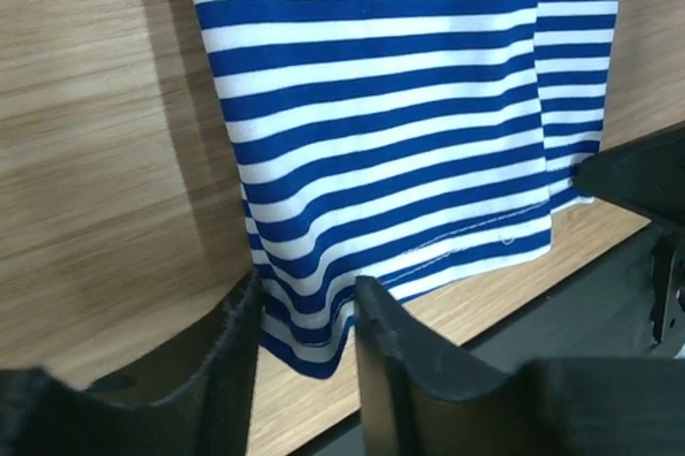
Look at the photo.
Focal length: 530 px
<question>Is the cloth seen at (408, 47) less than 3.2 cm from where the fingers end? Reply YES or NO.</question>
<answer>NO.</answer>
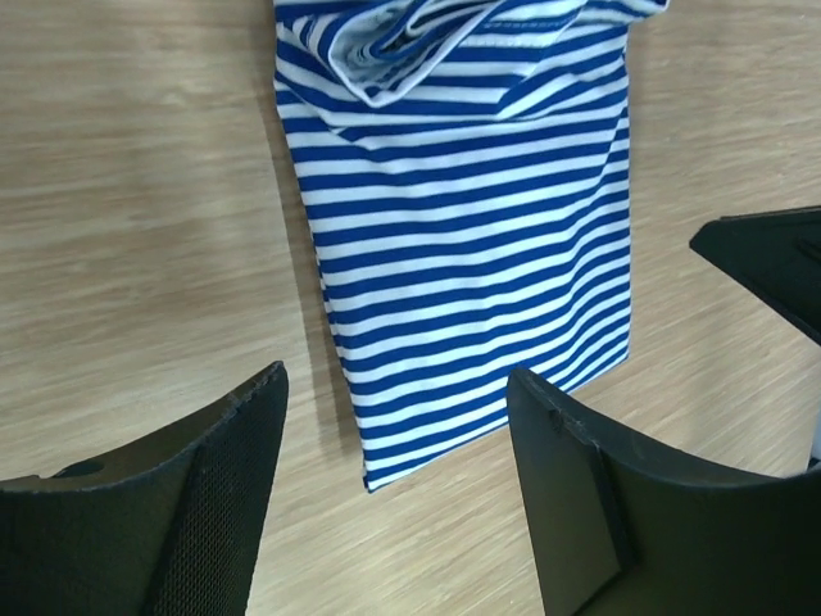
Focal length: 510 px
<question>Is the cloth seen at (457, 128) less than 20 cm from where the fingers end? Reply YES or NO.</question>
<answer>YES.</answer>
